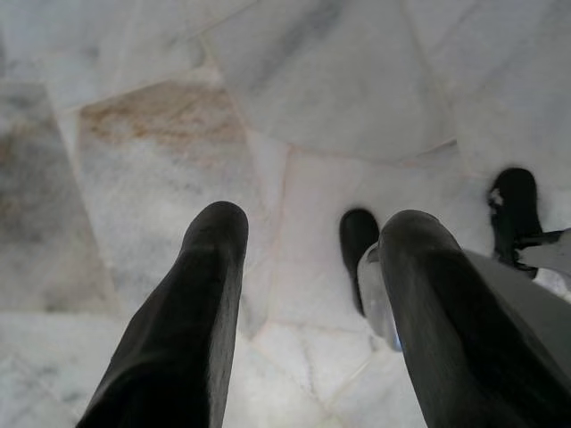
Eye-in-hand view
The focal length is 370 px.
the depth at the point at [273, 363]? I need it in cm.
About 68 centimetres
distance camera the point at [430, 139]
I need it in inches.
About 24 inches
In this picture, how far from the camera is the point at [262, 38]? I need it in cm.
About 60 centimetres
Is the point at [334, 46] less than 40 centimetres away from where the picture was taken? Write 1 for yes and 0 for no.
0
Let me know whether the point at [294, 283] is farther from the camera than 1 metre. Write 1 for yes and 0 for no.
0
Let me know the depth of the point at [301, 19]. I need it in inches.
About 23 inches
